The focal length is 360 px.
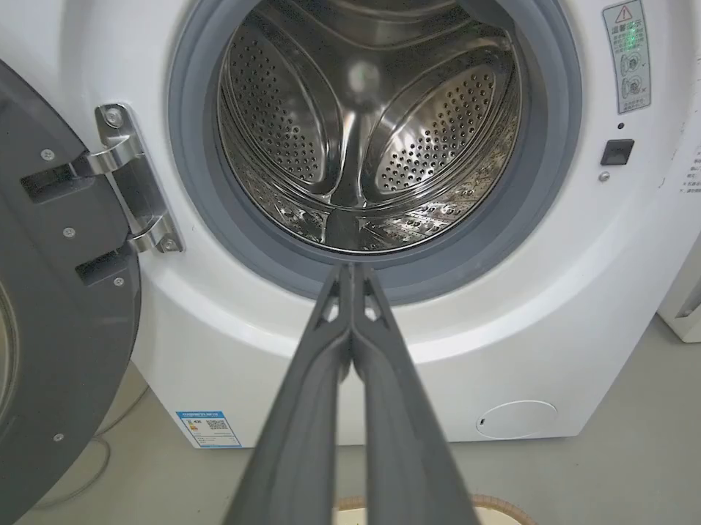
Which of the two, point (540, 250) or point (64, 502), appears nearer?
point (540, 250)

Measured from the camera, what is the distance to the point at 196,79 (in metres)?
0.267

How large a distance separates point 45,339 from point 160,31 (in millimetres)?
250

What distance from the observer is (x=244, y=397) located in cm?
48.6

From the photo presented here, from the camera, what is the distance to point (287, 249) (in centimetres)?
41.8

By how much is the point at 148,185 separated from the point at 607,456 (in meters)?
0.730

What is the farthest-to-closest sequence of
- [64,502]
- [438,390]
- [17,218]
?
1. [64,502]
2. [438,390]
3. [17,218]

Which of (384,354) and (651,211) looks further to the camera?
(651,211)

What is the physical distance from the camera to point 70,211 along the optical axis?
261 millimetres

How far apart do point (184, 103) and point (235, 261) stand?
0.158 meters

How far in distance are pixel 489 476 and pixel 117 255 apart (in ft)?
1.891

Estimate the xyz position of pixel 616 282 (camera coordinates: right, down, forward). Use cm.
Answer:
(26.8, 2.0, 35.2)

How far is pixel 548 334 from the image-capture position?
0.401 meters

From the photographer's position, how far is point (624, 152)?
29.1cm

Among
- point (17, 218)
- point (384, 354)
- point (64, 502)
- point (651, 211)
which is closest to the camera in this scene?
point (384, 354)

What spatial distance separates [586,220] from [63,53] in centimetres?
45.1

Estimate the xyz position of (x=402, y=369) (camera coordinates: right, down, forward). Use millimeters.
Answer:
(10, 21, 72)

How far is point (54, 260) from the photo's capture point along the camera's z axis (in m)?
0.266

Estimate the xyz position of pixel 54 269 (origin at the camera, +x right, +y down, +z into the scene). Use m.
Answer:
(-0.221, 0.005, 0.268)

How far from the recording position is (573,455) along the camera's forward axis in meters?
0.553

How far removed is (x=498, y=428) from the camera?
530 mm

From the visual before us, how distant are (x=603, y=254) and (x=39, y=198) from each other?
47.7 centimetres
